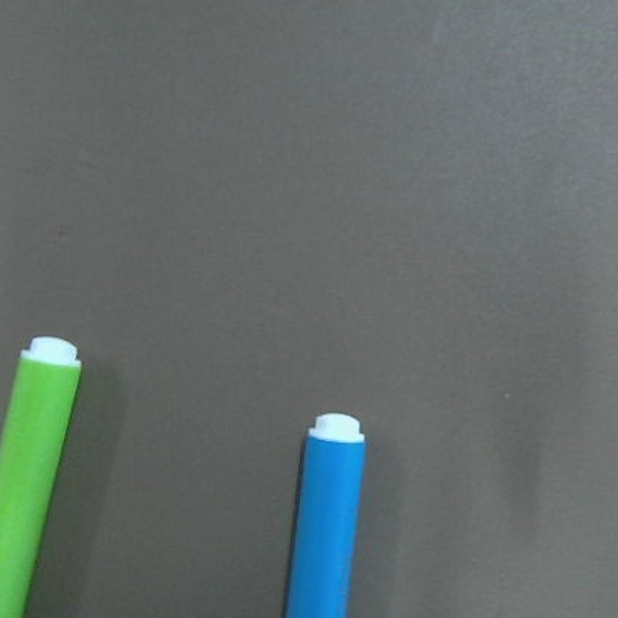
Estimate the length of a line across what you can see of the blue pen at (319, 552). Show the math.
Real size ~ 1.4 cm
Endpoints: (294, 549), (350, 556)
Apparent size = sqrt((350 - 294)**2 + (556 - 549)**2) = 56 px
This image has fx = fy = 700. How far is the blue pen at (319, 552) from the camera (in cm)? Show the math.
Distance = focal length * real size / apparent size = 700 * 1.4 / 56 = 17.5 cm
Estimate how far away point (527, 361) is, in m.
0.186
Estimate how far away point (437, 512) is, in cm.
18.4
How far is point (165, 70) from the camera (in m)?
0.188
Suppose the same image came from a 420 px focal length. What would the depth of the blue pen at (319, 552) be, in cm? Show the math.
Distance = focal length * real size / apparent size = 420 * 1.4 / 56 = 10.5 cm
